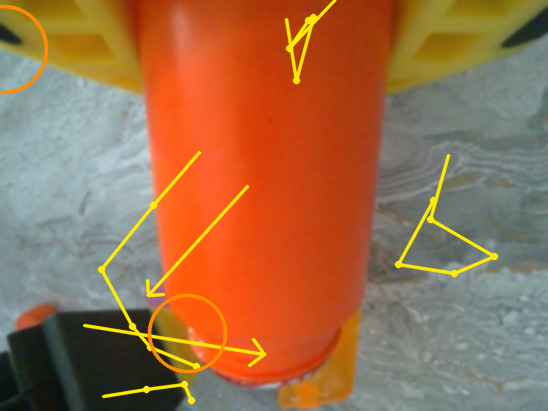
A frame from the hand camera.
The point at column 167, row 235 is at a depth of 2.8 in.
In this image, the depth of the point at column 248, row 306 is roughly 2.6 in.
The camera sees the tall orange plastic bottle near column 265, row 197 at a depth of 2.3 in.
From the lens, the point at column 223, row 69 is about 2.1 in away.
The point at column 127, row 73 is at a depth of 2.7 in.
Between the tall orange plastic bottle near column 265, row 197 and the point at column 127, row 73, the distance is 1.6 in.
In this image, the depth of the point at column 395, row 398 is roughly 6.2 in.
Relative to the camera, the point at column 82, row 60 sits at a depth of 2.5 in.
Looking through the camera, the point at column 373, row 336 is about 6.1 in away.
